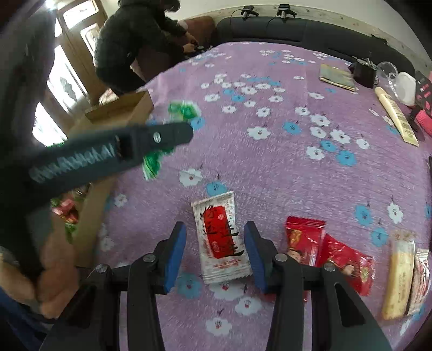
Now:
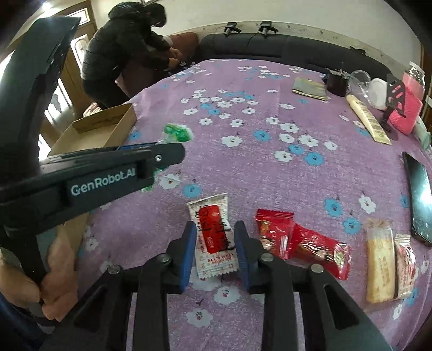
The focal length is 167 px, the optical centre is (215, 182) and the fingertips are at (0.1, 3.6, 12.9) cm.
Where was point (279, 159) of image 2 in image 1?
[311, 157]
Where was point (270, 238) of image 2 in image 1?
[300, 251]
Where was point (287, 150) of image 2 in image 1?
[319, 146]
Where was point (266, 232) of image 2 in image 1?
[296, 244]
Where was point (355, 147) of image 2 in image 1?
[385, 146]
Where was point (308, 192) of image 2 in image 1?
[339, 196]
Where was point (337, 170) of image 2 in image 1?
[369, 172]
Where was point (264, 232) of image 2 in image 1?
[293, 243]
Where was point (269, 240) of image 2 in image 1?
[299, 253]
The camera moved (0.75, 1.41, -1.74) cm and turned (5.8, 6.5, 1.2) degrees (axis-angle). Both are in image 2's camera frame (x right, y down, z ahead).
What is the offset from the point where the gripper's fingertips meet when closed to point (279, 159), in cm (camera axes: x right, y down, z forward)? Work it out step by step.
In image 1: (311, 157)
Lens distortion: too large to triangulate
Depth: about 18.1 cm
Right of the camera: about 7.4 cm
Down from the camera: about -2.6 cm
Offset = (right, down, depth) - fingertips = (7.4, -2.6, 18.1) - (0.1, 3.6, 12.9) = (7.3, -6.2, 5.2) cm
Would the fingertips close on that exact spot? no
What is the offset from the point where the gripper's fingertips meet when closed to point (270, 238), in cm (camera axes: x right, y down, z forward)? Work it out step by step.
In image 1: (300, 251)
Lens distortion: too large to triangulate
Depth: about 11.5 cm
Right of the camera: about 4.1 cm
Down from the camera: about 4.2 cm
Offset = (right, down, depth) - fingertips = (4.1, 4.2, 11.5) - (0.1, 3.6, 12.9) = (4.0, 0.6, -1.4) cm
Would the fingertips close on that exact spot? maybe
